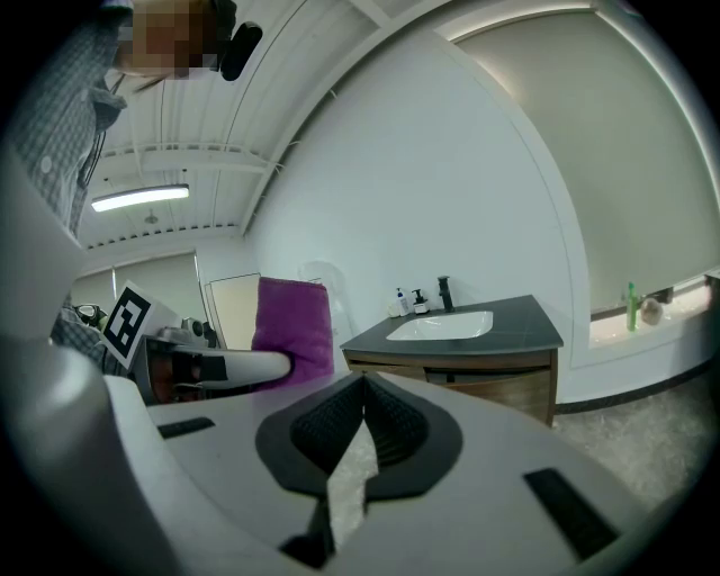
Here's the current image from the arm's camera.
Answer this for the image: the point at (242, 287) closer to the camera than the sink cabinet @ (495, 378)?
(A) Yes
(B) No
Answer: (B) No
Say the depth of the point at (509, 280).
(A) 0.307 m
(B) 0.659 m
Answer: (B) 0.659 m
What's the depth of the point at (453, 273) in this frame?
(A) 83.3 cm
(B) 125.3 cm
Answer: (A) 83.3 cm
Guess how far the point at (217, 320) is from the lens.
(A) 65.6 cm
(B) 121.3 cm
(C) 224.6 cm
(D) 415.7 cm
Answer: (C) 224.6 cm
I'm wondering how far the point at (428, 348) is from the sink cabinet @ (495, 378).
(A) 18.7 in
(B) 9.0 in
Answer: (B) 9.0 in
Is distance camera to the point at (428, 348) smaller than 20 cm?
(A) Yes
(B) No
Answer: (B) No
